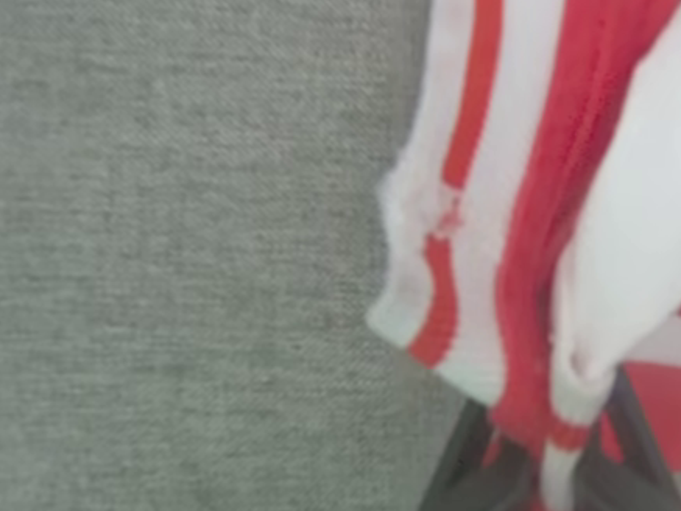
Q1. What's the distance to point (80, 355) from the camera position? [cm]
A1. About 14 centimetres.

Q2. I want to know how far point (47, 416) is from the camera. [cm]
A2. About 14 centimetres.

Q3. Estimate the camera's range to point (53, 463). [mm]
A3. About 136 millimetres.

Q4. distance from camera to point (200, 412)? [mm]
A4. About 135 millimetres.

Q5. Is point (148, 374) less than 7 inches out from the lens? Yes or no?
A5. Yes.

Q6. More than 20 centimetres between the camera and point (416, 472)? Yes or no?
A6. No.

